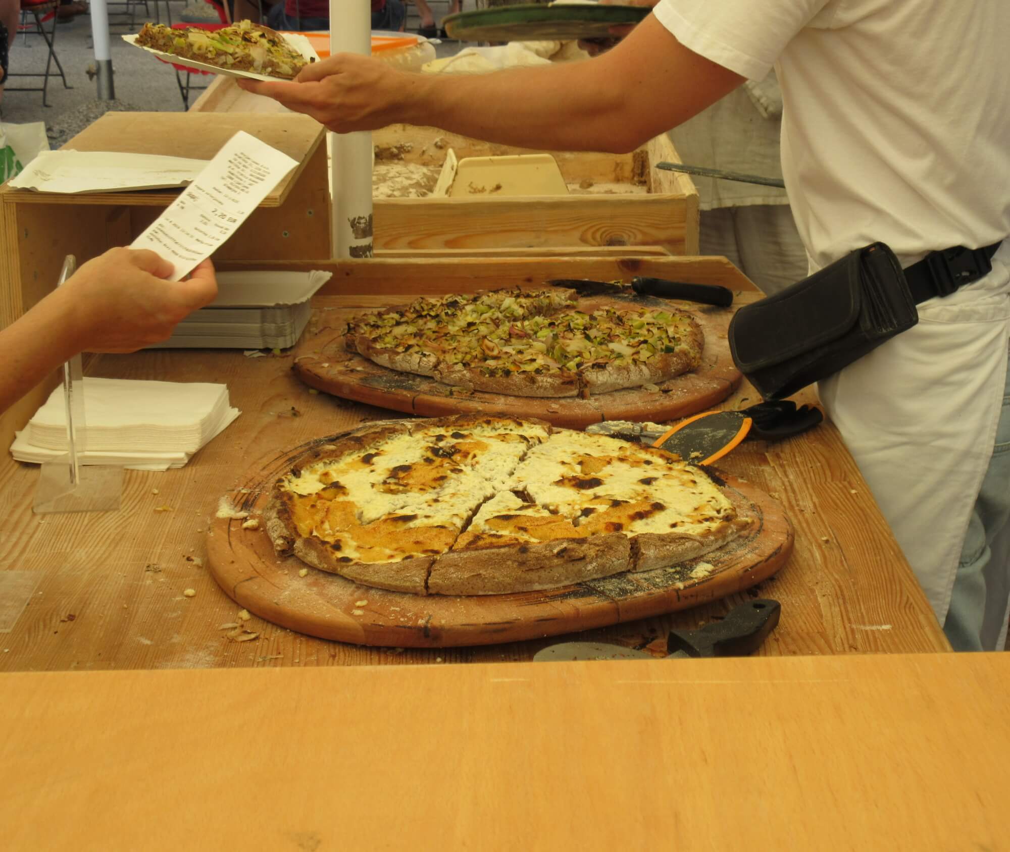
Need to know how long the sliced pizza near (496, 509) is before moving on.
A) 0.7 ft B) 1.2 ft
B

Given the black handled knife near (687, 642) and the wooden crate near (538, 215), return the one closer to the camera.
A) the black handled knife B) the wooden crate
A

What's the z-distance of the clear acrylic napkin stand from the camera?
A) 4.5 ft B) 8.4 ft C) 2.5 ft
A

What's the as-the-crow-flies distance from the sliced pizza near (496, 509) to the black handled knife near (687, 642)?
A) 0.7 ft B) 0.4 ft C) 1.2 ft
A

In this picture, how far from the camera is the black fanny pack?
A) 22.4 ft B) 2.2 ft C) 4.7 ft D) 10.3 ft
C

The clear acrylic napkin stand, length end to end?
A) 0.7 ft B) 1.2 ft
A

